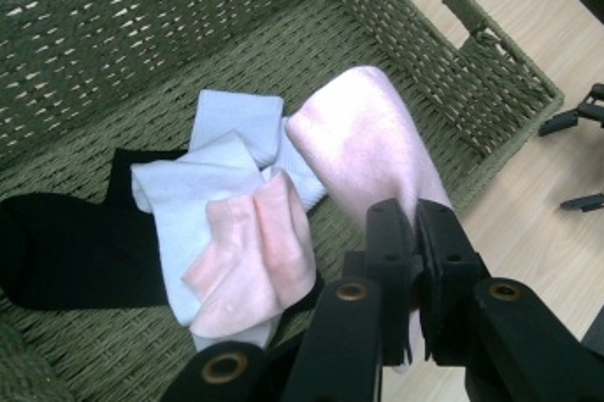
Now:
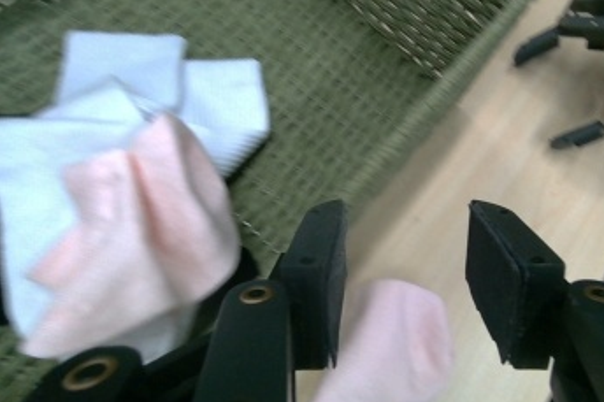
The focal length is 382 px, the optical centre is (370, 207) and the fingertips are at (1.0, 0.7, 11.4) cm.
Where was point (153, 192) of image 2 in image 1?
[265, 227]
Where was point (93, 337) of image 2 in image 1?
[233, 330]
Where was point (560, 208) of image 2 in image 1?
[563, 259]
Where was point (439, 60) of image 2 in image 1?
[478, 131]
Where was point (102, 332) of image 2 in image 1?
[239, 327]
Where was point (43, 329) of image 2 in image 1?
[206, 319]
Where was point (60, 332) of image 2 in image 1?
[216, 323]
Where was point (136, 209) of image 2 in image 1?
[257, 240]
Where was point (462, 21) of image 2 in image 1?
[501, 111]
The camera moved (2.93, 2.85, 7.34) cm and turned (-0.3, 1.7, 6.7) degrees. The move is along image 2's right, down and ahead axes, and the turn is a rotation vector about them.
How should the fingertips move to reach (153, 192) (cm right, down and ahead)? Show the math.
Same point in image 1: (265, 227)
Lens distortion: small
Without the rotation = (265, 227) rotated by (0.3, -1.7, -6.7) degrees = (256, 238)
Disparity in x = 256 - 153 = 103 px
Pixels from centre = 256 - 370 = -114 px
Depth = (focal length × move right - pixels from centre × move ahead) / disparity = (382 × 2.93 - (-114) × 7.34) / 103 = (1119.26 - (-836.76)) / 103 = 1956.02 / 103 = 19.0 cm
Right of the camera = (x - centre x) × depth / focal length = (153 - 370) × 19.0 / 382 = -10.8 cm
Down from the camera = (y - centre y) × depth / focal length = (192 - 207) × 19.0 / 382 = -0.7 cm
From the fingertips = (right, down, depth) - fingertips = (-10.8, -0.7, 19.0) - (1.0, 0.7, 11.4) = (-11.8, -1.4, 7.6) cm
If I closed now, would that point be between the fingertips? no
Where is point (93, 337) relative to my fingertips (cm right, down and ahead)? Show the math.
Same point in image 1: (233, 330)
Lens distortion: small
Without the rotation = (233, 330) rotated by (0.3, -1.7, -6.7) degrees = (236, 345)
Disparity in x = 236 - 93 = 143 px
Pixels from centre = 236 - 370 = -134 px
Depth = (focal length × move right - pixels from centre × move ahead) / disparity = (382 × 2.93 - (-134) × 7.34) / 143 = (1119.26 - (-983.56)) / 143 = 2102.82 / 143 = 14.7 cm
Right of the camera ≈ -10.8 cm
Down from the camera ≈ 5.1 cm
From the fingertips = (right, down, depth) - fingertips = (-10.8, 5.1, 14.7) - (1.0, 0.7, 11.4) = (-11.8, 4.4, 3.3) cm
If I closed now, would that point be between the fingertips? no
